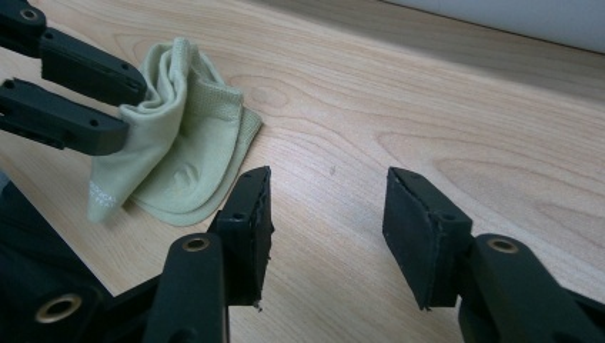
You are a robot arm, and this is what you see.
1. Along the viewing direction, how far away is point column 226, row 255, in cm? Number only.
7.2
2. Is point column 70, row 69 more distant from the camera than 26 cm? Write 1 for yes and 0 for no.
0
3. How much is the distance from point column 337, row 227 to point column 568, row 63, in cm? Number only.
12.2
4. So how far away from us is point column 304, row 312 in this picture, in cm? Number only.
12.6
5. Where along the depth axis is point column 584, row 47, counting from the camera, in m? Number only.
0.127
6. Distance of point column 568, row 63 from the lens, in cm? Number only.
13.2
